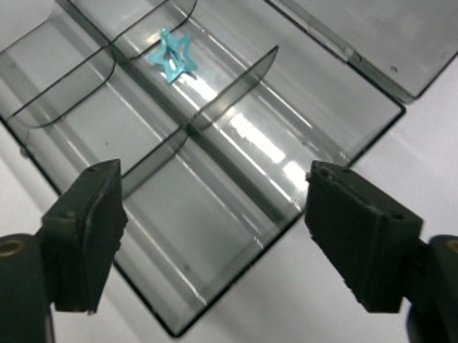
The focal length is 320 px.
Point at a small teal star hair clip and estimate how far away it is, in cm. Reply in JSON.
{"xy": [174, 58], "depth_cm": 18.3}
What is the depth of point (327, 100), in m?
0.175
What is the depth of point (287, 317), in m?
0.146
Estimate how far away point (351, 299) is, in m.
0.148
